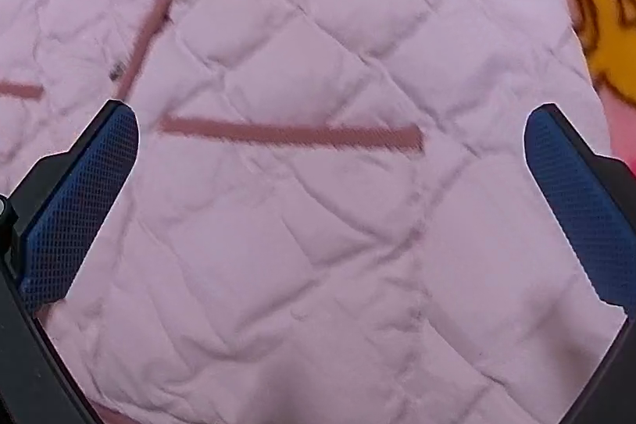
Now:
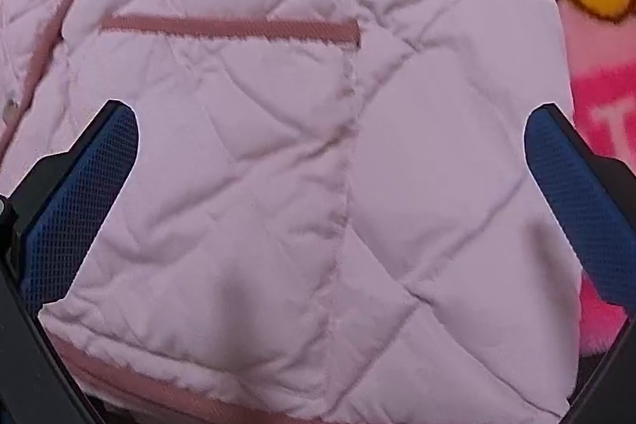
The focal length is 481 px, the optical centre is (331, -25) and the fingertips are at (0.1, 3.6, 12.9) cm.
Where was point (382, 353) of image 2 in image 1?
out of view
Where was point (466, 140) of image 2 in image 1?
[528, 240]
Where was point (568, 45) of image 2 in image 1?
[611, 140]
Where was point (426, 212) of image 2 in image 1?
[497, 306]
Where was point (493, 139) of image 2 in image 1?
[552, 238]
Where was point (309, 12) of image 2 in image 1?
[373, 119]
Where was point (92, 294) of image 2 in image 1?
[179, 388]
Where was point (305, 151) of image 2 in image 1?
[380, 254]
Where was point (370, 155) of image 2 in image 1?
[441, 255]
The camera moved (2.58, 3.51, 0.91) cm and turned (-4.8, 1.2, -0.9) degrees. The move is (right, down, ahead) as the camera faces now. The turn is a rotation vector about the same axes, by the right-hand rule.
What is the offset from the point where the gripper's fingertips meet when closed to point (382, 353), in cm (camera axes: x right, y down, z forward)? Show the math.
Match in image 1: out of view, so can't triangulate
Depth by eye ~ 11.4 cm
Right of the camera ~ 1.6 cm
Down from the camera ~ 11.7 cm
From the fingertips = (right, down, depth) - fingertips = (1.6, 11.7, 11.4) - (0.1, 3.6, 12.9) = (1.5, 8.1, -1.5) cm
If I closed now, would that point be between the fingertips? no
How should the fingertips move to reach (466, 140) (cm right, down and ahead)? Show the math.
Match in image 1: (528, 240)
Lens distortion: too large to triangulate
Depth by eye ~ 16.2 cm
Right of the camera ~ 4.9 cm
Down from the camera ~ 6.0 cm
From the fingertips = (right, down, depth) - fingertips = (4.9, 6.0, 16.2) - (0.1, 3.6, 12.9) = (4.8, 2.4, 3.3) cm
If I closed now, would that point be between the fingertips? no
